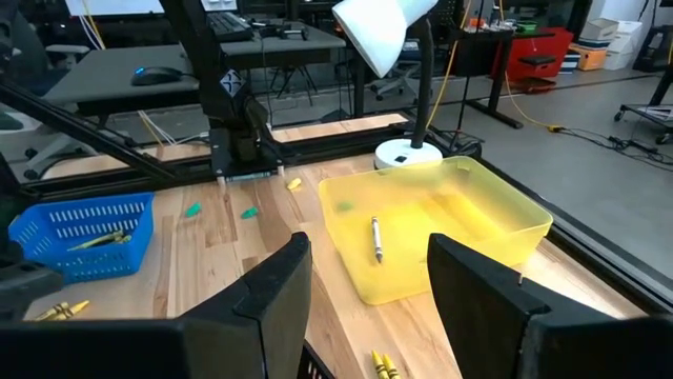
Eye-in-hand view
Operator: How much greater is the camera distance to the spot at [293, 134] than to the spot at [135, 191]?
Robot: 20.2 cm.
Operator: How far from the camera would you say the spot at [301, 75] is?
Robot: 358.0 cm.
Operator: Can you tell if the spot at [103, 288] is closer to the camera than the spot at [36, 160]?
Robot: Yes.
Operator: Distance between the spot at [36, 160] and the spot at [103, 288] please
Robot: 267.2 cm.
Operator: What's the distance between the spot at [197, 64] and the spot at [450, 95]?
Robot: 339.0 cm.
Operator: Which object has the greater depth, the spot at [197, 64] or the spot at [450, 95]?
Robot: The spot at [450, 95].
